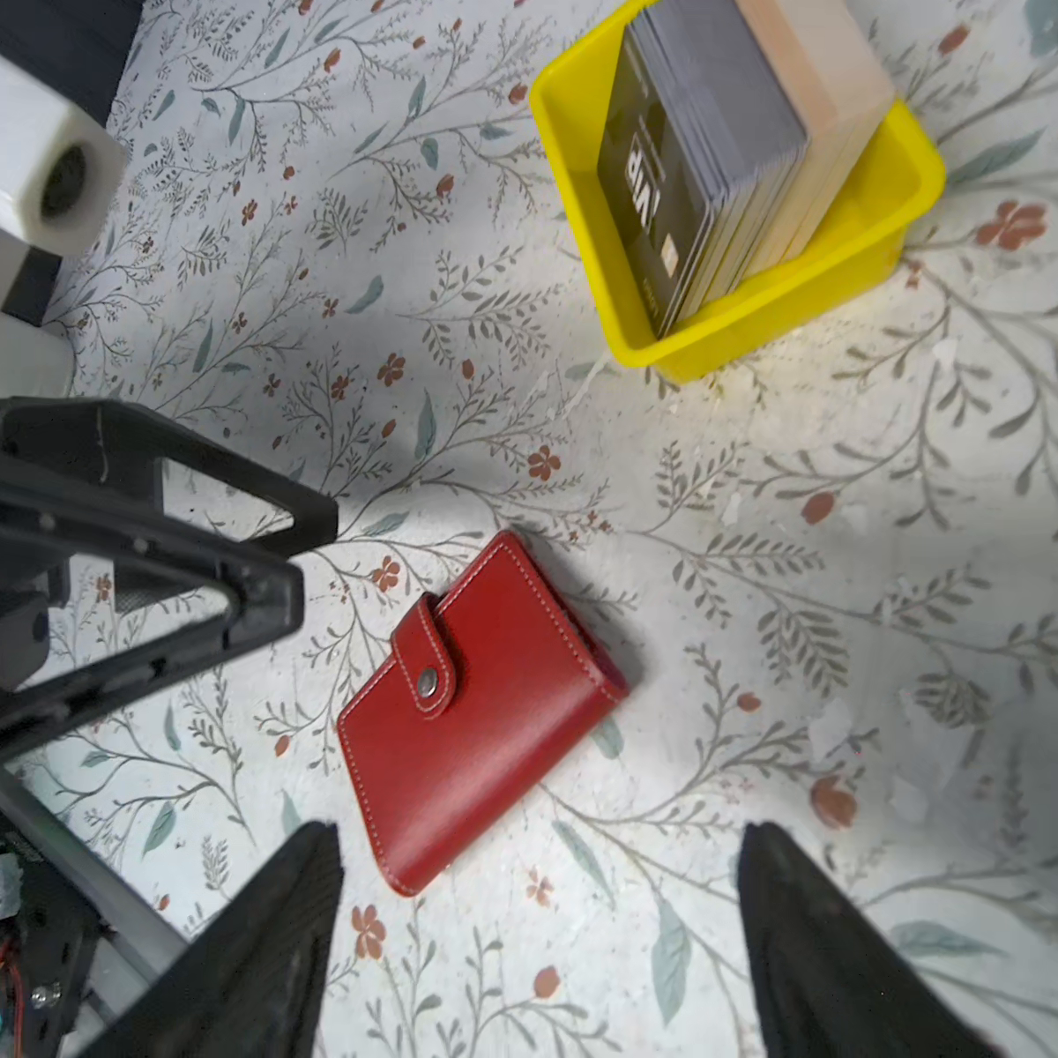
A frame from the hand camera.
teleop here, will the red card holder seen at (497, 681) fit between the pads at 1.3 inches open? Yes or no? no
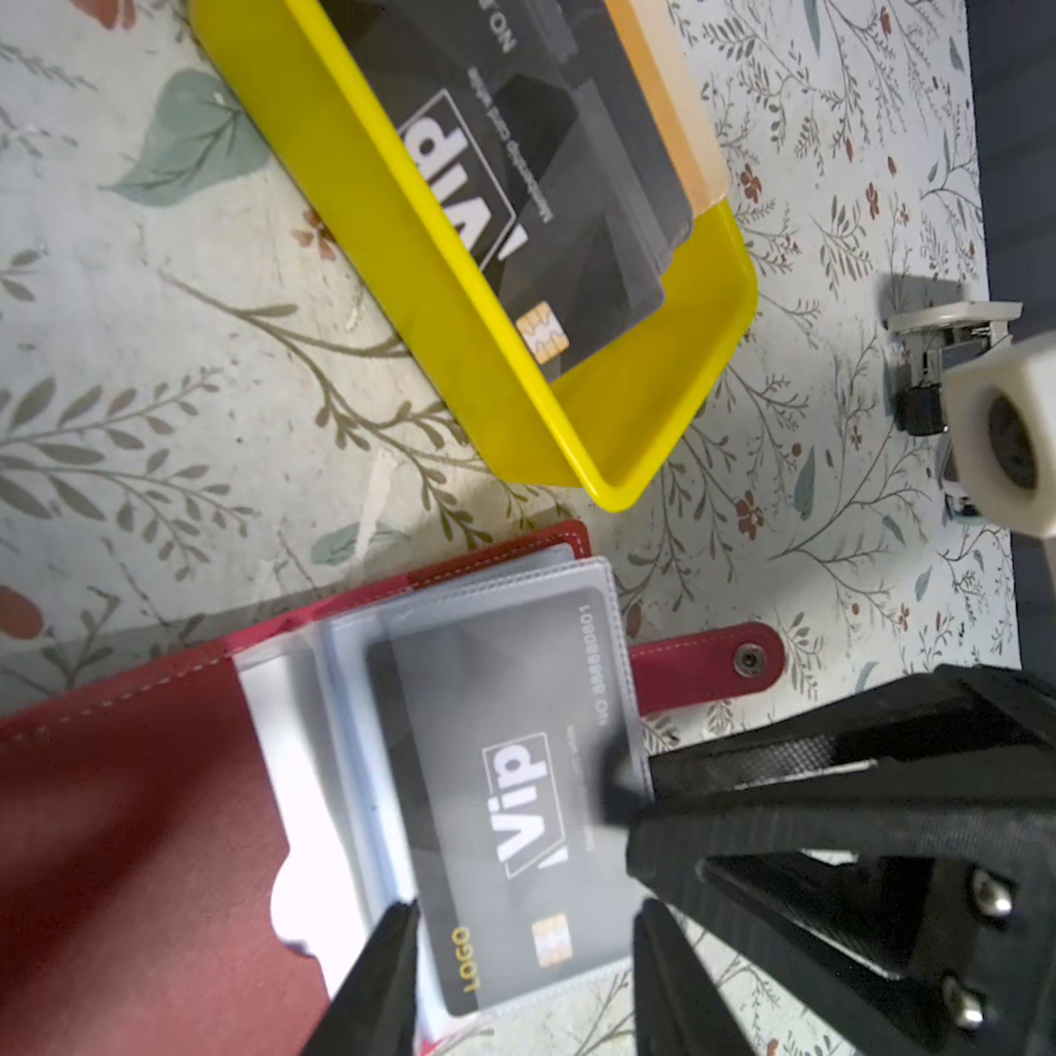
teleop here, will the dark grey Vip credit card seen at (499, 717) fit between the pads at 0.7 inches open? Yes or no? no
